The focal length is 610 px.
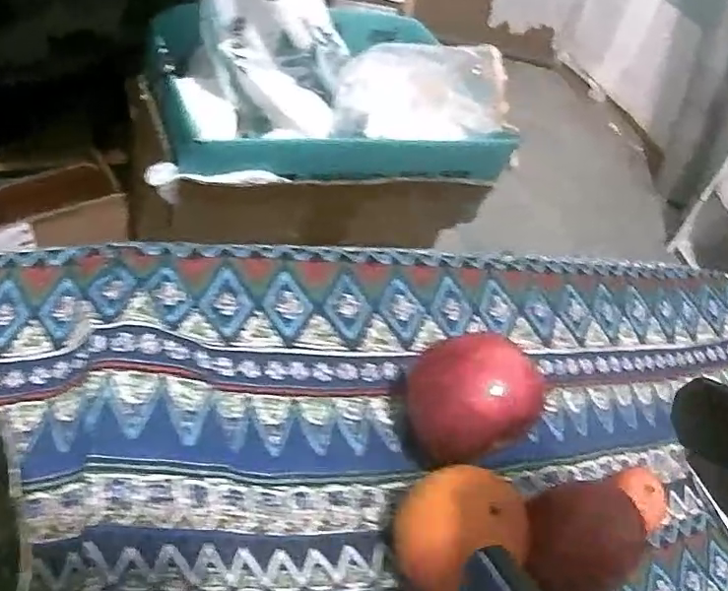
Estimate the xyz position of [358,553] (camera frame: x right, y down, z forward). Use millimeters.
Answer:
(1, 122, 273)

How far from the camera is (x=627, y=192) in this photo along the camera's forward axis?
1.45 metres

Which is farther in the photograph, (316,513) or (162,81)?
(162,81)

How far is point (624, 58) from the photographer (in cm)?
167.9

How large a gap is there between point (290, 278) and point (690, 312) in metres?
0.36

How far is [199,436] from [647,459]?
307mm

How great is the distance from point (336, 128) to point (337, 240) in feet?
0.38

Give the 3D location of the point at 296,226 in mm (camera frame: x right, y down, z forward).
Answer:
(-64, -67, 579)

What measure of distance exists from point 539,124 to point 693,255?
522 mm

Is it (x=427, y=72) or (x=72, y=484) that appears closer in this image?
(x=72, y=484)

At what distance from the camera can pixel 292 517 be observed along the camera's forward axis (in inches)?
10.58

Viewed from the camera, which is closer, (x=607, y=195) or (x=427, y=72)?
(x=427, y=72)

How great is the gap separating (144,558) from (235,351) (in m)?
0.13

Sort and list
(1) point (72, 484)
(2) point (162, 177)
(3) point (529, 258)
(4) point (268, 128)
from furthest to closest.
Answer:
(4) point (268, 128) → (2) point (162, 177) → (3) point (529, 258) → (1) point (72, 484)

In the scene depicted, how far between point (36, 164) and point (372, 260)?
58.7cm

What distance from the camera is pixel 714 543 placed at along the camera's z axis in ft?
1.16

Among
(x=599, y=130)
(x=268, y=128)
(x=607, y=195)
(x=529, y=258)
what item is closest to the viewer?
(x=529, y=258)

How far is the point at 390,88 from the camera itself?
0.59 meters

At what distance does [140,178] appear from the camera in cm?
64.5

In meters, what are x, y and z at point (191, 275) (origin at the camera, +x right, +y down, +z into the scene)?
(-0.097, -0.012, 0.333)

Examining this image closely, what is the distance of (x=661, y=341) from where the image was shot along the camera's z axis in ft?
1.49

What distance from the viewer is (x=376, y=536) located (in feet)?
0.93

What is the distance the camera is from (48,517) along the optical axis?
227 millimetres
